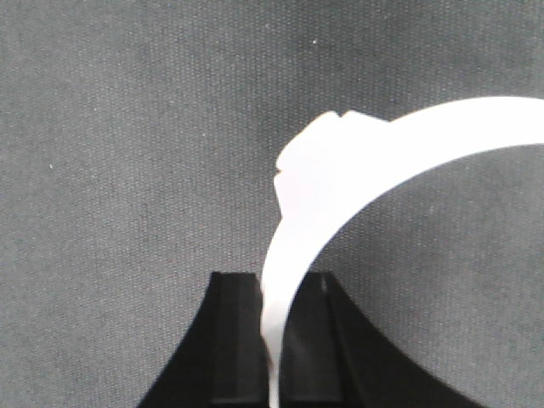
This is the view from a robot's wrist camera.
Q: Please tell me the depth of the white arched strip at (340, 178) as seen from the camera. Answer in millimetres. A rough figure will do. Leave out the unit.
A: 99
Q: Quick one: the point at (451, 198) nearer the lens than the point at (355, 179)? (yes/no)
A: no
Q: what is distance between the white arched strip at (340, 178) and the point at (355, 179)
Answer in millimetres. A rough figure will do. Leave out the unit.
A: 4
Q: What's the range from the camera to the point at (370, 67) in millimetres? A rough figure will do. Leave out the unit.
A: 192
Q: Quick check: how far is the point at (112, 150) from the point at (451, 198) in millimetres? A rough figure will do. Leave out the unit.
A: 171
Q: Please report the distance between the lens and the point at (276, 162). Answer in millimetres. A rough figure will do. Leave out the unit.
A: 205
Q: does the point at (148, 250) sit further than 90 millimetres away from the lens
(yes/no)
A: yes
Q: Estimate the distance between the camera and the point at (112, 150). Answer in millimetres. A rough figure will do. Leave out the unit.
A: 221
